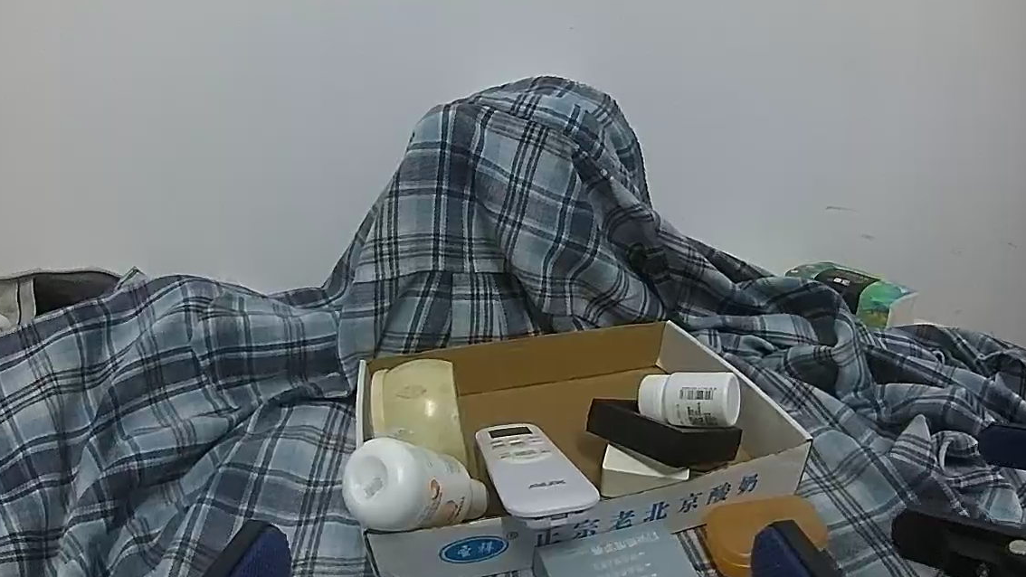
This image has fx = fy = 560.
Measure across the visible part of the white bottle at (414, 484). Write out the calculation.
Physical size ≈ 3.6 cm
Endpoints: (414, 445), (414, 529)
Size in pixels = 529 − 445 = 84 px
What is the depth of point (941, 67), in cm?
55.4
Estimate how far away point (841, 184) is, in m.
0.602
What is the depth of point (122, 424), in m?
0.304
